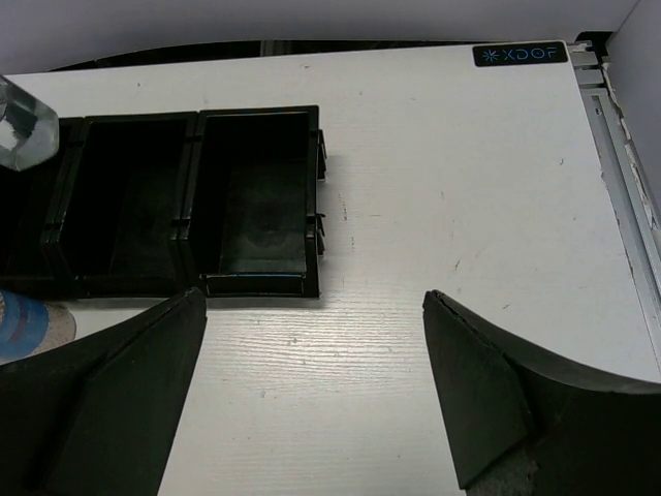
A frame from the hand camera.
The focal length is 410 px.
With pixel (520, 302) set to zero depth, pixel (240, 179) sits at 7 centimeters.
From the lens, pixel (548, 355) is about 9 centimeters away.
Of the two, pixel (401, 454) and pixel (163, 331), the farther is pixel (401, 454).
The real-world distance between pixel (544, 393) and pixel (240, 179) is approximately 42 centimeters.
Along the camera's viewing axis, pixel (98, 446) is 8 centimeters out.
